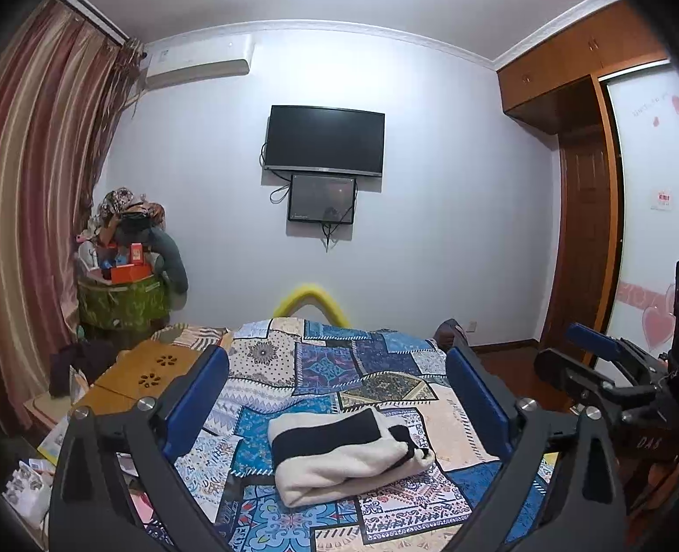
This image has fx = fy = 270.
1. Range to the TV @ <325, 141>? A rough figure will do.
about 1.5 metres
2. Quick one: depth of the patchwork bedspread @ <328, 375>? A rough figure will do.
about 0.8 metres
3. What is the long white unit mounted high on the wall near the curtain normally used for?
It is an air conditioner, used to cool or heat the air in a room.
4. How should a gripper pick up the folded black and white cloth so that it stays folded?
Grip it gently through all its layers and lift it slowly while keeping it level.
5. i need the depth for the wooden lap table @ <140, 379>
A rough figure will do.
about 0.6 metres
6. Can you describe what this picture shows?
It shows a bedroom with a folded black and white cloth on a patchwork-covered bed, dark screens on the far wall, striped curtains on the left, and robot gripper parts in the foreground.
